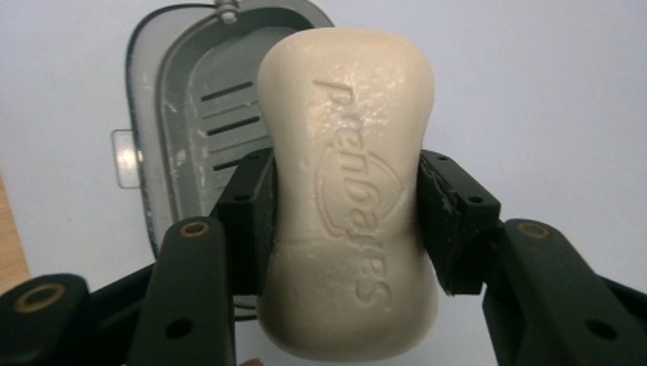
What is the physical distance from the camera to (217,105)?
0.143 m

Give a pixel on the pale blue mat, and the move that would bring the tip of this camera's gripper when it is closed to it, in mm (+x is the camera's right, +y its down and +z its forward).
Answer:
(533, 92), offset (115, -48, 81)

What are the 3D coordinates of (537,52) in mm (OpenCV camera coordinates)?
(125, -76, 192)

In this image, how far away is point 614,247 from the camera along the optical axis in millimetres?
181

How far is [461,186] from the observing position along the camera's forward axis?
79 millimetres

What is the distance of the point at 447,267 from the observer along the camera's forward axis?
77mm

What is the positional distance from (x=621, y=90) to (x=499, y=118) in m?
0.079

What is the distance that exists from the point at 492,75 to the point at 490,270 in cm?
15.1

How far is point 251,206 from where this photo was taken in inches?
2.85

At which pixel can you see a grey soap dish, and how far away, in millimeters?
(191, 115), 143 millimeters

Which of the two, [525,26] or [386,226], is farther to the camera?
[525,26]

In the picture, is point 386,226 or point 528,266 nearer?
point 528,266

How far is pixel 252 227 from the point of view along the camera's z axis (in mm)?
73

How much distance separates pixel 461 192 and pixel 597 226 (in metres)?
0.161

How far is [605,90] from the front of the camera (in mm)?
192

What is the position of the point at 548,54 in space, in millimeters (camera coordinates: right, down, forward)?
(132, -76, 192)

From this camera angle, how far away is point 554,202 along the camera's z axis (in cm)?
18.1

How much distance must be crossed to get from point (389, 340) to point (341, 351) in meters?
0.012
